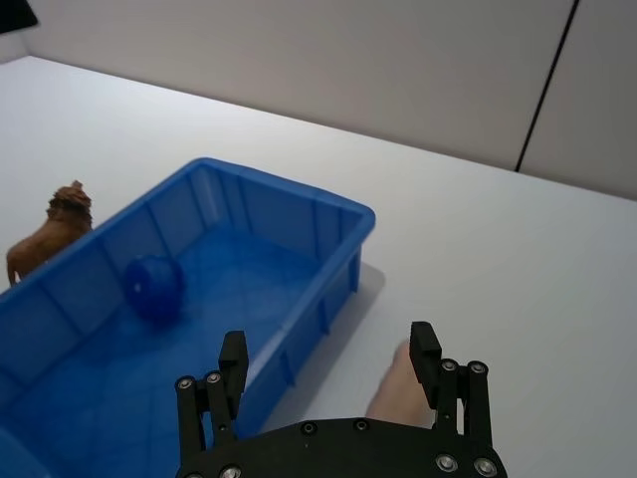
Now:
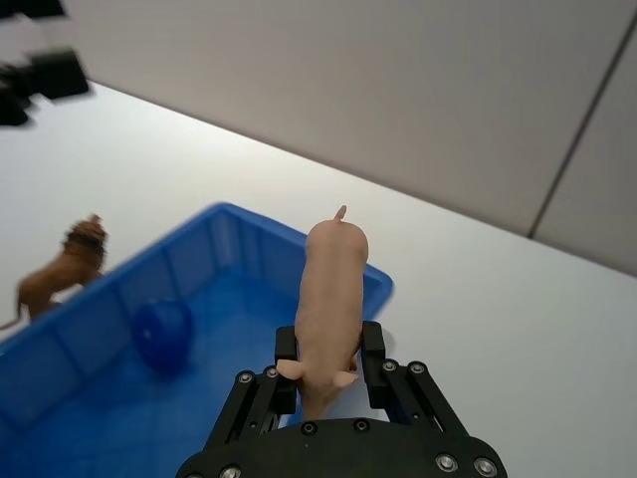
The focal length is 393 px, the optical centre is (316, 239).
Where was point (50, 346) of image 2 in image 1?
[41, 303]
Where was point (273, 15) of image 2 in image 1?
out of view
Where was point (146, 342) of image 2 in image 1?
[138, 295]
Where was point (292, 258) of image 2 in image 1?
[274, 203]
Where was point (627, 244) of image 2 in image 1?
[612, 165]
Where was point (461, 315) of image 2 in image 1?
[449, 248]
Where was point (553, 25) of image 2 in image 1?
out of view
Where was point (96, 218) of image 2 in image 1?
[78, 184]
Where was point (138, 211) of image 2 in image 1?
[123, 182]
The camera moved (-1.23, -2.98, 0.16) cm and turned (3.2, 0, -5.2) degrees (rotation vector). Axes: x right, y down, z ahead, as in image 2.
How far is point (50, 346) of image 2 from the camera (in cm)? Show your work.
Match in image 1: (41, 303)
Lens distortion: small
Corrected for the turn = (41, 303) rotated by (-3.2, 0, 5.2) degrees = (33, 300)
Disparity in y = 300 - 346 = -46 px
Pixels from centre = 300 - 239 = 61 px
Depth = (focal length × move down - pixels from centre × move ahead) / disparity = (393 × (-2.98) - 61 × 0.16) / (-46) = (-1171.14 - 9.76) / (-46) = -1180.9 / (-46) = 25.7 cm
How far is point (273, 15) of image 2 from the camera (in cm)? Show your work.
Match in image 1: out of view, so can't triangulate
Depth ≈ 48.7 cm
